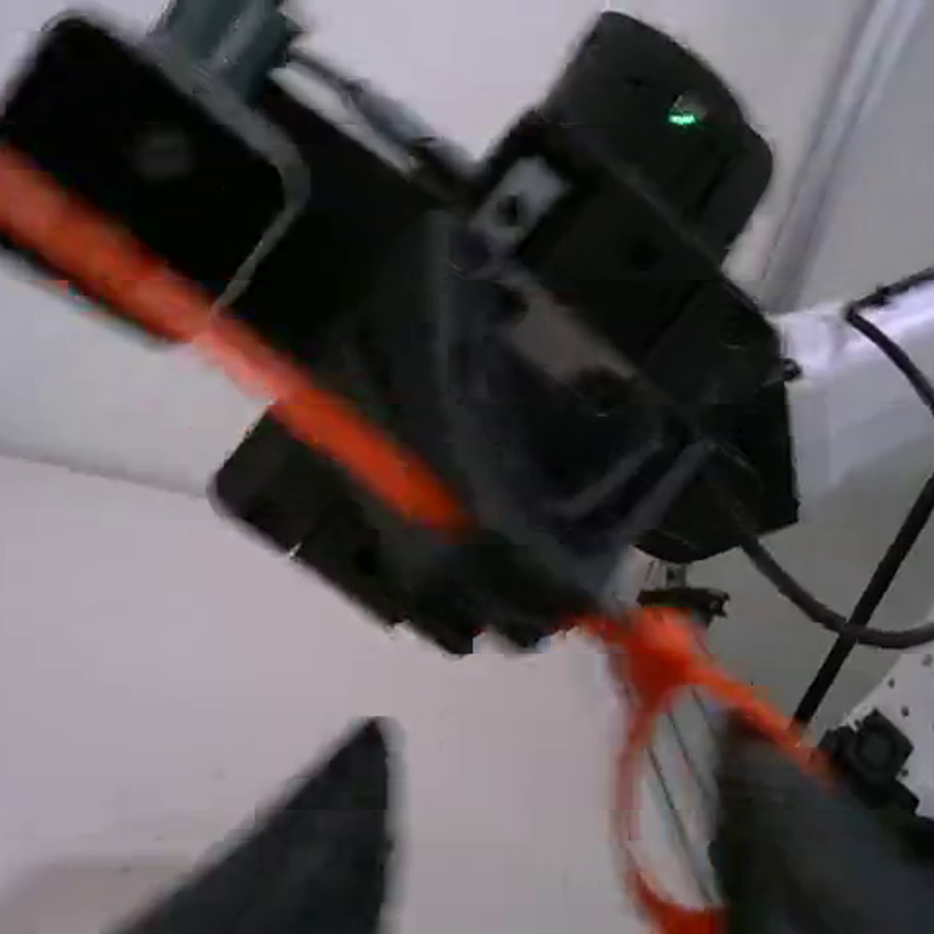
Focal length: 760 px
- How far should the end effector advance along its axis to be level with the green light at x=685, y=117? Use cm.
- Approx. 16.2 centimetres.
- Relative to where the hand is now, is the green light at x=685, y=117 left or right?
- Right.
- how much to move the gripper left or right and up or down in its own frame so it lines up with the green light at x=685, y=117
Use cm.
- Right by 3.7 centimetres / up by 6.9 centimetres.
